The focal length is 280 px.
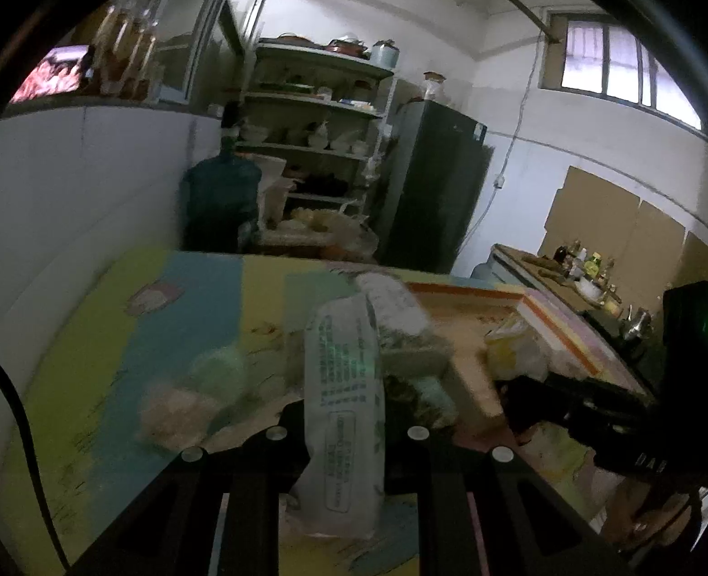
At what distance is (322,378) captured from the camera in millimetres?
76

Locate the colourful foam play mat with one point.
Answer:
(102, 354)

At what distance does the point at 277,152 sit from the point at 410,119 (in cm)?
98.7

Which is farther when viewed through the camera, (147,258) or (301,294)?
(147,258)

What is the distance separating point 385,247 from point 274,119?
1286mm

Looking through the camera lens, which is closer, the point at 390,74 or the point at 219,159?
the point at 219,159

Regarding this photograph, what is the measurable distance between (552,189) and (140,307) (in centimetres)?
203.4

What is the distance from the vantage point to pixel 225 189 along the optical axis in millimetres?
806

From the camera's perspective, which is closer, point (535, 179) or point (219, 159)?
point (219, 159)

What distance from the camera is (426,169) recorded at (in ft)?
5.84

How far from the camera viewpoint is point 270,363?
0.25 metres

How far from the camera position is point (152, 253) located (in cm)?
37.1

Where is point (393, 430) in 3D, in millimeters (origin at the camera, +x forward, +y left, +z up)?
(77, -12, -43)

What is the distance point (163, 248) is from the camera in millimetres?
627

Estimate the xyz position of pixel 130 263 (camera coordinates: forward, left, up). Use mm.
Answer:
(332, 352, 46)

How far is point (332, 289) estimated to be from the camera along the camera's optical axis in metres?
0.26

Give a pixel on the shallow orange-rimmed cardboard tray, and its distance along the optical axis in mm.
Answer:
(564, 336), 375 mm

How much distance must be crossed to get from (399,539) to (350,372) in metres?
0.15

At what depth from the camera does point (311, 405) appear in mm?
71
